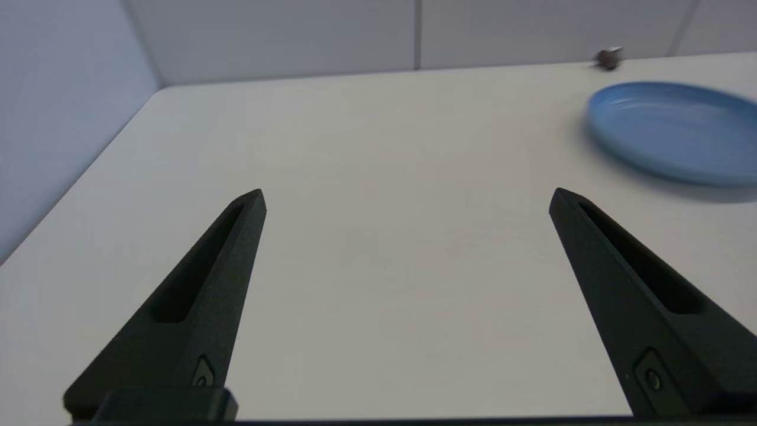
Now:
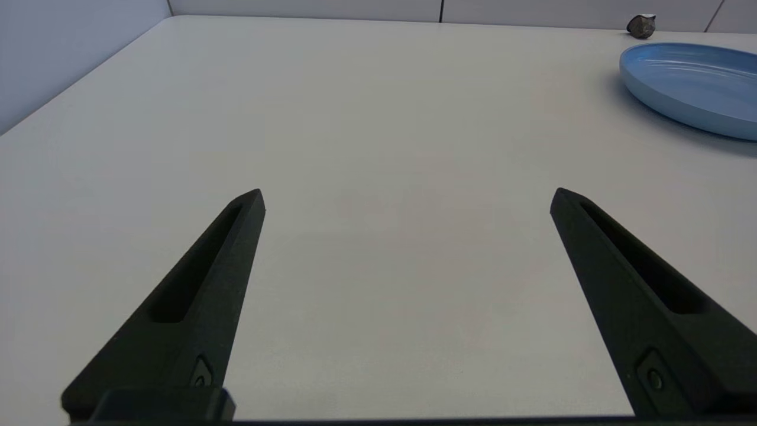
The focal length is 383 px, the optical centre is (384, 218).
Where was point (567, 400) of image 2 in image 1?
out of view
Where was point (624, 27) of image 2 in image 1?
[593, 58]
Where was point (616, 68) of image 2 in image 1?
[583, 113]
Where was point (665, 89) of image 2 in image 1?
[629, 131]
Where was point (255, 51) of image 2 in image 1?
[245, 119]
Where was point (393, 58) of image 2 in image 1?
[374, 116]
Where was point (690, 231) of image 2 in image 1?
hidden
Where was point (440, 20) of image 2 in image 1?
[417, 67]
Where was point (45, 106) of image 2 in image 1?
[57, 203]
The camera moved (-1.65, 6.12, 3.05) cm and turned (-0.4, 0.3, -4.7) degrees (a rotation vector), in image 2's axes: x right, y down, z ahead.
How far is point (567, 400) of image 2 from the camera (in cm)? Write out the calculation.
Same point in image 1: out of view, so can't triangulate
Estimated depth ≈ 17.1 cm
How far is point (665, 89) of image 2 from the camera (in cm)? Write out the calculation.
Same point in image 1: (629, 131)
Lens distortion: small
With the camera's turn undone = (629, 131) rotated by (0.4, -0.3, 4.7) degrees = (633, 149)
Parallax in y = 149 - 89 = 60 px
Pixels from centre = 149 - 218 = -69 px
Depth = (focal length · move down - pixels from centre · move ahead) / parallax = (383 · 6.12 - (-69) · 3.05) / 60 = (2343.96 - (-210.45)) / 60 = 2554.41 / 60 = 42.6 cm
